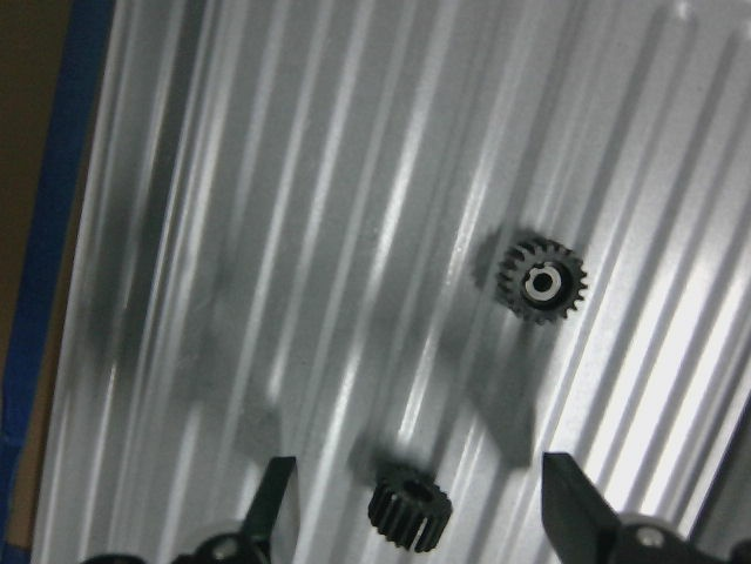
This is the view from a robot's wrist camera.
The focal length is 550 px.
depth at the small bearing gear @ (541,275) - 5.6 inches
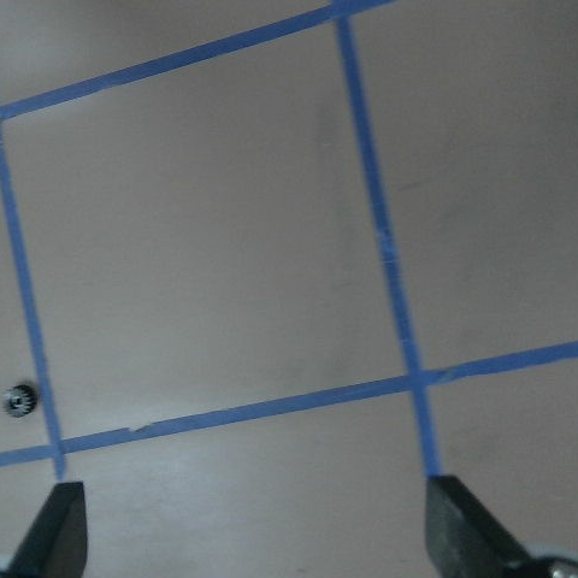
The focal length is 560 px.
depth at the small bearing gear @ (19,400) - 15.5 inches
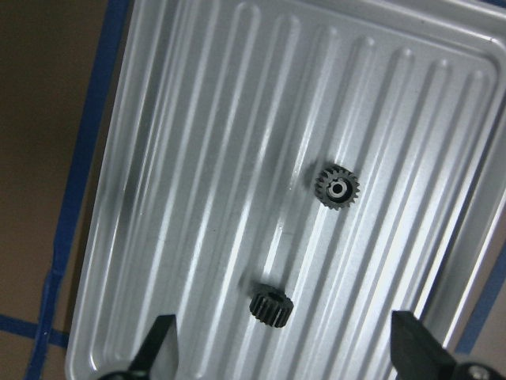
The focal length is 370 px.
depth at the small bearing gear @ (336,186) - 7.4 inches
